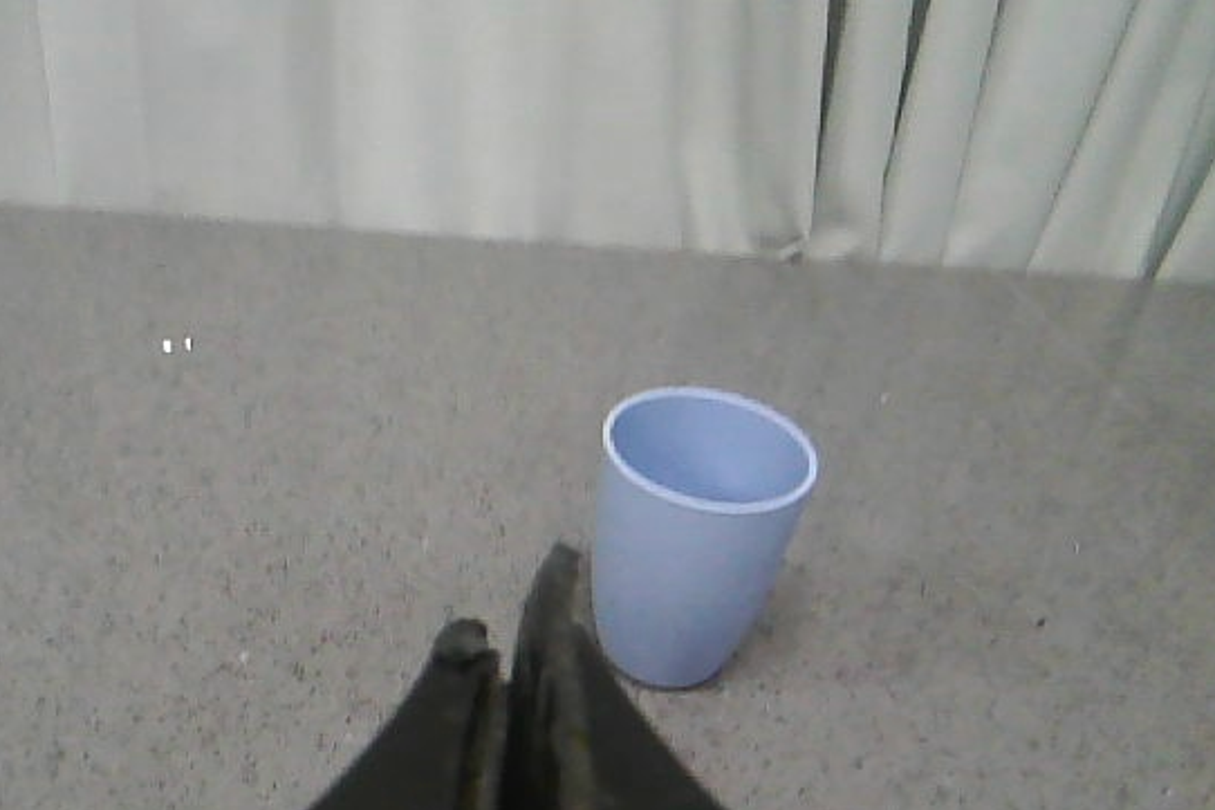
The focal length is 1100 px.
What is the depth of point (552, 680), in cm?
10.5
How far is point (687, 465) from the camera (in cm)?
44.6
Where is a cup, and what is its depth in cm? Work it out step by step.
Position in the image: (707, 472)
Edges: (687, 685), (716, 390)
Size in pixels = sqrt((716 - 687)^2 + (685 - 390)^2) = 296 px
Actual size ≈ 11.7 cm
Depth = focal length * actual size / size in pixels = 1100 * 11.7 / 296 = 43.5 cm
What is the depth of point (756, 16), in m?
0.710
